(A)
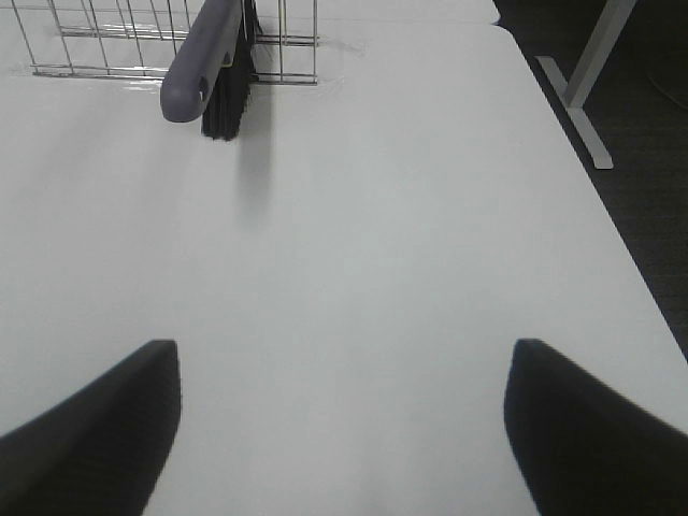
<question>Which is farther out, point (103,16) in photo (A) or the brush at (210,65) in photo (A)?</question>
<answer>Point (103,16) in photo (A)</answer>
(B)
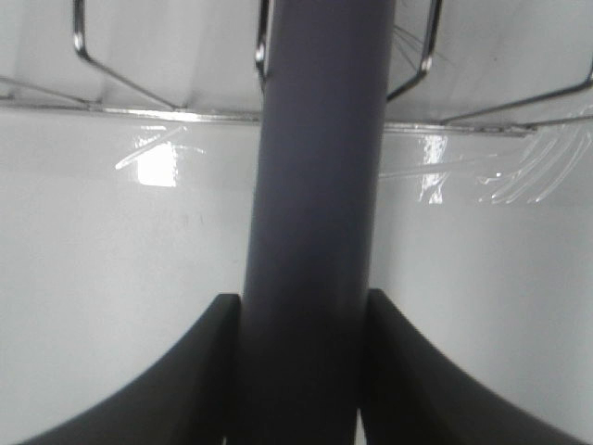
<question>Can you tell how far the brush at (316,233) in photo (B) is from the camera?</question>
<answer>10.2 cm</answer>
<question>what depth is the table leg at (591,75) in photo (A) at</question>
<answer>173.6 cm</answer>
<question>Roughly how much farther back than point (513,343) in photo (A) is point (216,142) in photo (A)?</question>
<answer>11.9 cm</answer>
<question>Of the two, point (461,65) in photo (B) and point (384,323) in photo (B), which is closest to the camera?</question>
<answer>Point (384,323) in photo (B)</answer>
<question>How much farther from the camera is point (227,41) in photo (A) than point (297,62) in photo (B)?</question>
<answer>33.2 cm</answer>
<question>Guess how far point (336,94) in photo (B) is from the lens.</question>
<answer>10.6 cm</answer>
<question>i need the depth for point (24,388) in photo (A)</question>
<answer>34.7 cm</answer>
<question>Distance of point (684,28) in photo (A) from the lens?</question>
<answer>230.8 cm</answer>
